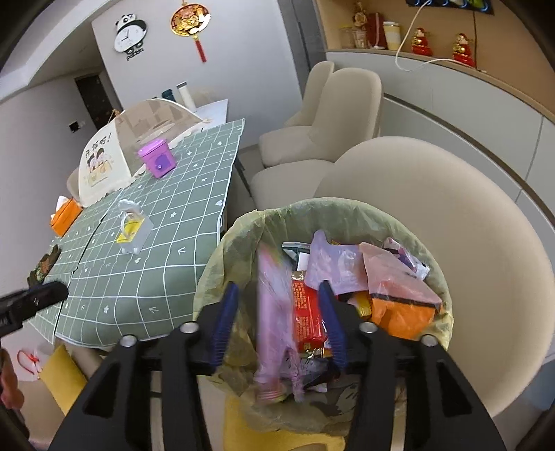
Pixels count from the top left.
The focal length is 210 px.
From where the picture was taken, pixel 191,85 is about 1.61 metres away.
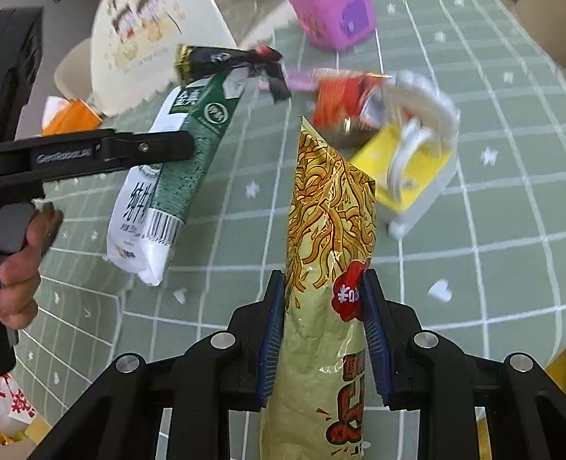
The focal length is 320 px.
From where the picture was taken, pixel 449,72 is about 0.25 metres away.
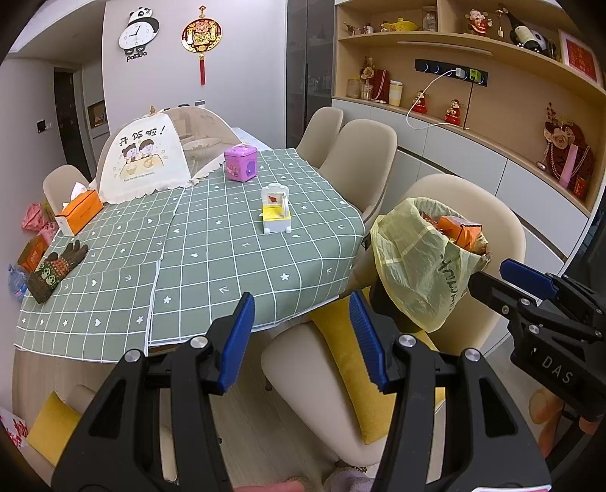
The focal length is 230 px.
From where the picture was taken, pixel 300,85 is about 1.73 metres away.
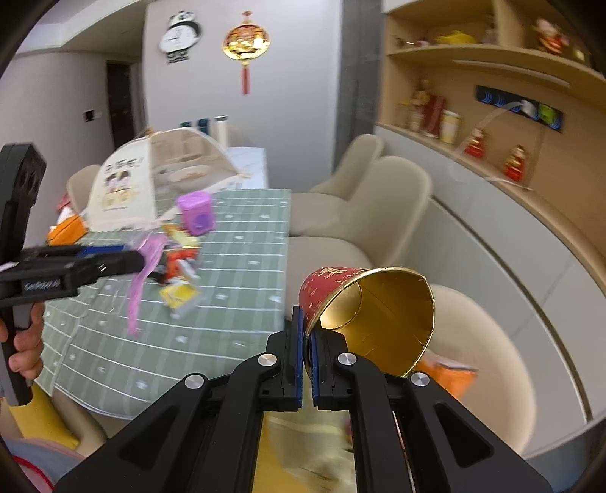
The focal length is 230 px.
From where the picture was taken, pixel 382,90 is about 1.06 metres away.
